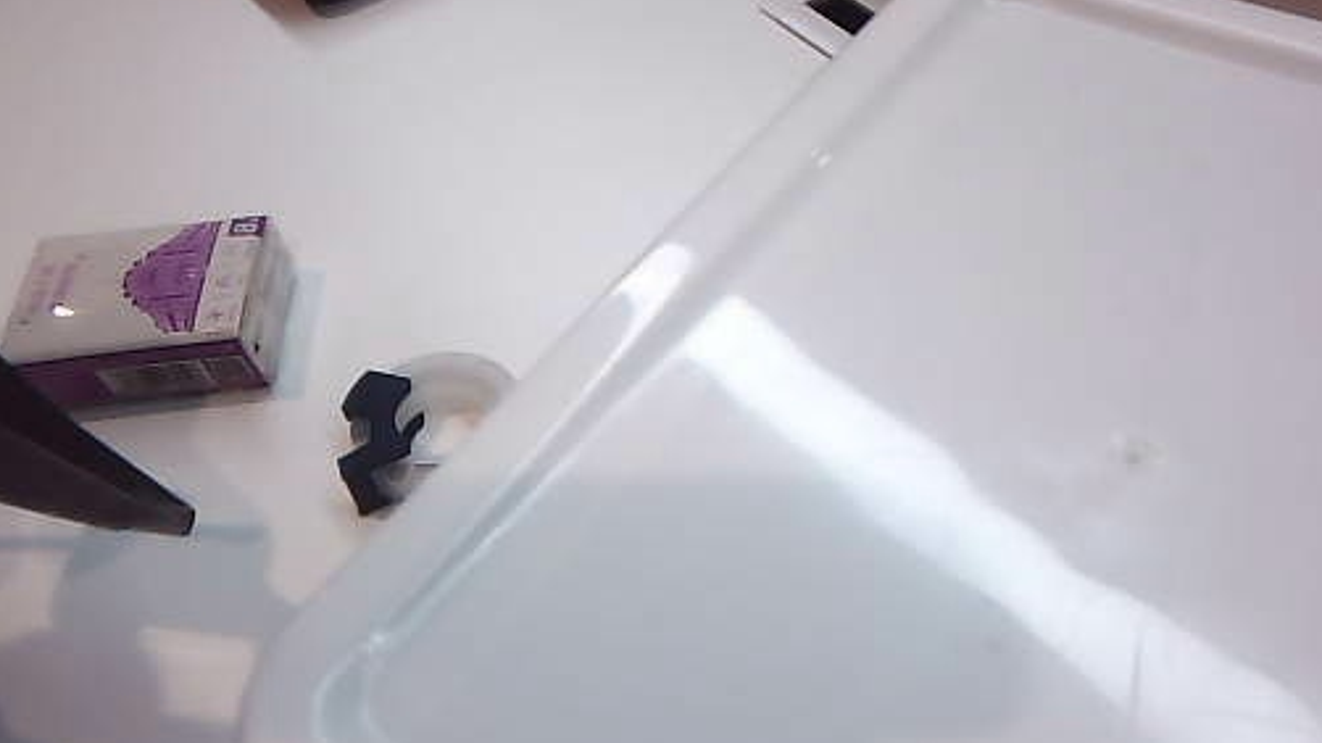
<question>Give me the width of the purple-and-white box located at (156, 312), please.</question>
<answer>5 cm</answer>
